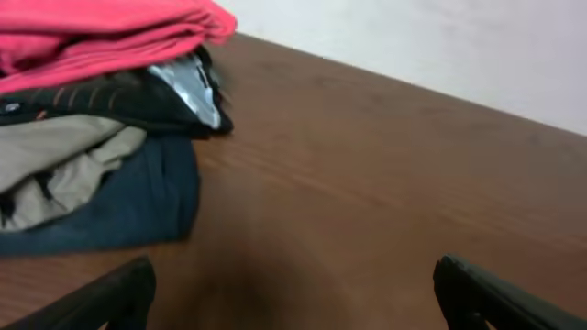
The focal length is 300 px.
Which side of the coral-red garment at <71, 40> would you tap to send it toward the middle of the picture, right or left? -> left
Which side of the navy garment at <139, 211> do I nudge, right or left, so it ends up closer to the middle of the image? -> left
